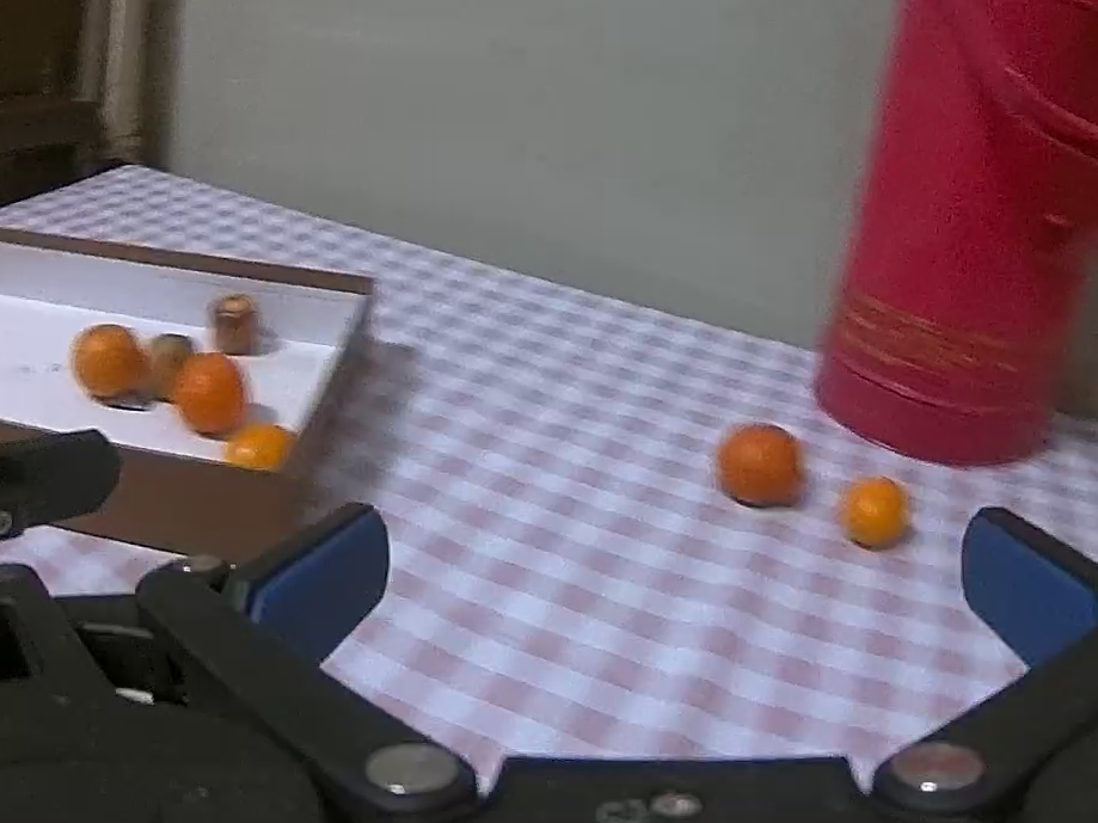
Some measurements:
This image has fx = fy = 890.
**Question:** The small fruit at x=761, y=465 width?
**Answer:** 1.6 inches

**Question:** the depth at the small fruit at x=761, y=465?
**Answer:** 16.1 inches

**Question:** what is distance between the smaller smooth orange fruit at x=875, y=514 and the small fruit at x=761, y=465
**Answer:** 2.3 inches

